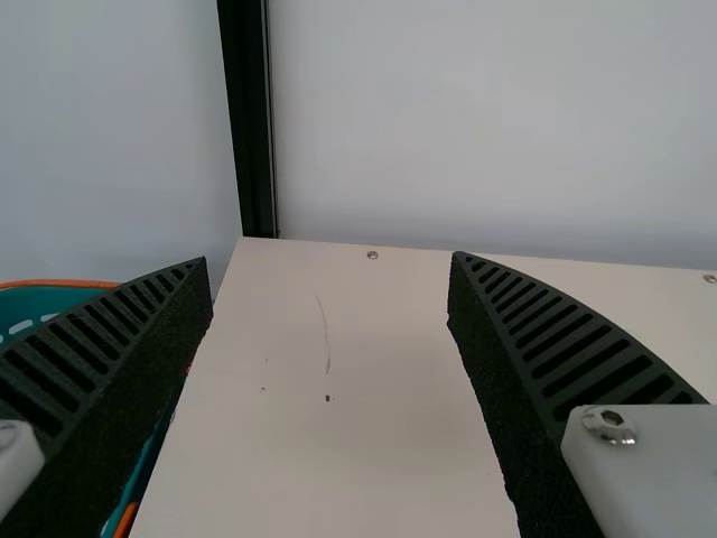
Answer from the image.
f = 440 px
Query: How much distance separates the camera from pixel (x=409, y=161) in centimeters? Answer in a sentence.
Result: It's 53.0 cm away.
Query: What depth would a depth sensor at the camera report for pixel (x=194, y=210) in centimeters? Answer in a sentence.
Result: I'd estimate 58.3 cm.
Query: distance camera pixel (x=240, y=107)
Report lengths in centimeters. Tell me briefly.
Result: Close to 44.2 cm.
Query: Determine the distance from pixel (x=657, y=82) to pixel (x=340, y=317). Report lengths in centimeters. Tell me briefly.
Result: Roughly 42.2 cm in a straight line.
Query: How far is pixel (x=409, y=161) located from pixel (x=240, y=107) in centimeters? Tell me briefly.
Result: Roughly 20.5 cm in a straight line.
